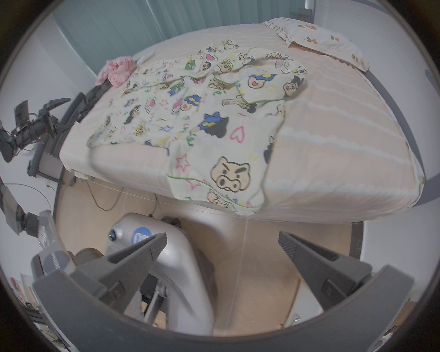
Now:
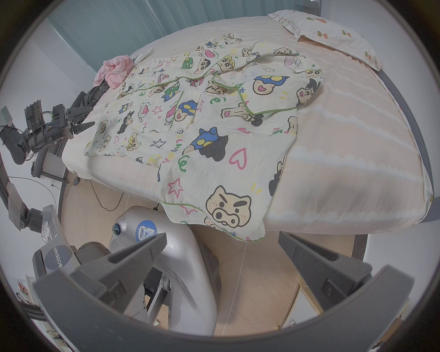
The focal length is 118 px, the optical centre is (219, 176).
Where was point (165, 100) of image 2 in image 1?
[171, 94]
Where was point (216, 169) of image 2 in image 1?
[219, 144]
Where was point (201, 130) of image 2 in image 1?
[205, 115]
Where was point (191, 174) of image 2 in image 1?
[197, 148]
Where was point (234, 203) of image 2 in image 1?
[235, 170]
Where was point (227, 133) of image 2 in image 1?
[228, 115]
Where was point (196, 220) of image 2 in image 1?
[199, 195]
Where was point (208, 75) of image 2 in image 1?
[209, 74]
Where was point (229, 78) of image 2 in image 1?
[228, 78]
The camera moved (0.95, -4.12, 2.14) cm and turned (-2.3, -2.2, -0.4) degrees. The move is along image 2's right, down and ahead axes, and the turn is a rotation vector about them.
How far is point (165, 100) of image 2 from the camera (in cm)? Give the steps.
In image 1: (171, 94)
Lens distortion: too large to triangulate
Depth by eye: about 20.5 cm
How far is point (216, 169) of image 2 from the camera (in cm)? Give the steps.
In image 1: (219, 144)
Lens distortion: small
Without the rotation = (219, 144) rotated by (2.3, 2.2, 0.4) degrees = (224, 139)
Disparity in y = 139 - 169 = -30 px
Pixels from centre = 139 - 176 = -37 px
Depth = (focal length * move down - pixels from centre * move ahead) / disparity = (118 * (-4.12) - (-37) * 2.14) / (-30) = (-486.16 - (-79.18)) / (-30) = -406.98 / (-30) = 13.6 cm
